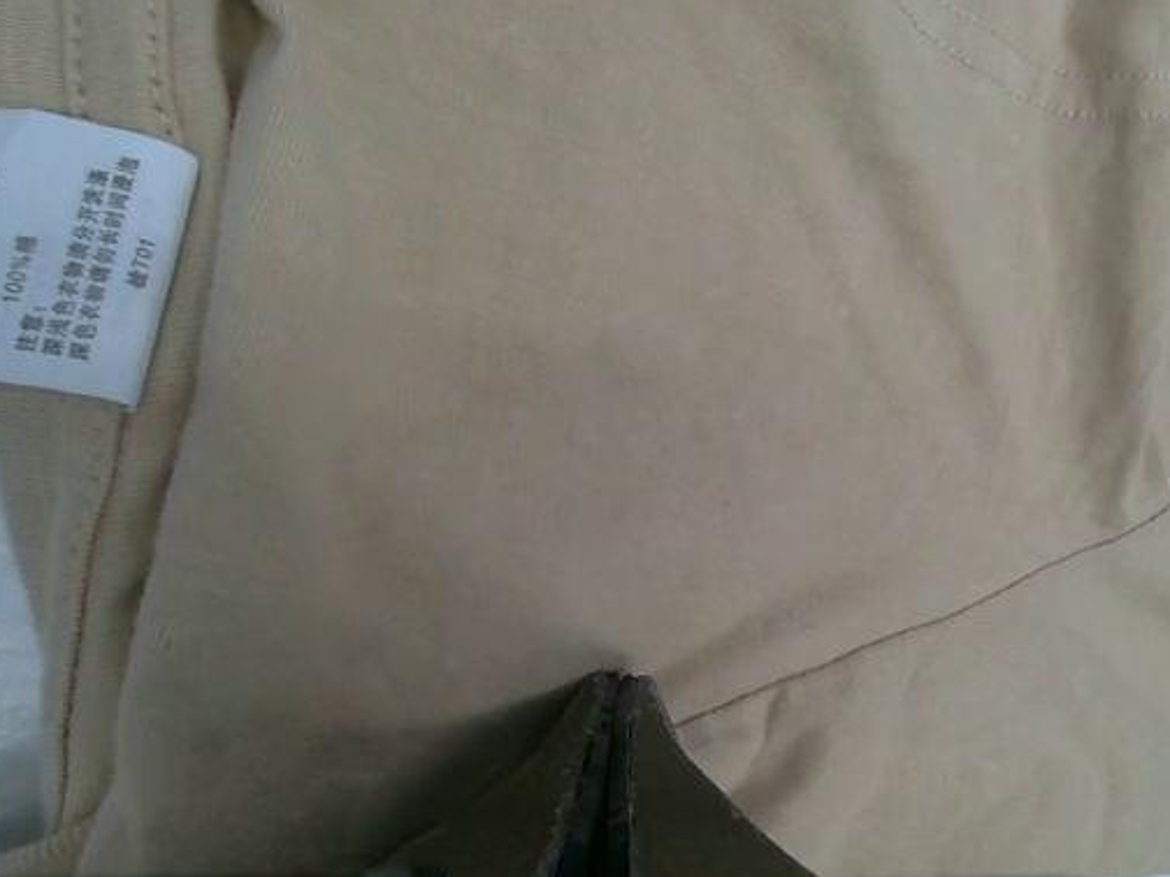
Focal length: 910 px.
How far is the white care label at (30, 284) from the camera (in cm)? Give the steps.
Physical size: about 3.1 cm
Edges: (13, 384), (60, 114)
Size in the image = sqrt((60 - 13)^2 + (384 - 114)^2) = 274 px
Distance = focal length * physical size / size in the image = 910 * 3.1 / 274 = 10.3 cm
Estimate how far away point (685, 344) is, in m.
0.146
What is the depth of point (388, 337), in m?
0.123
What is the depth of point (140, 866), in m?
0.116
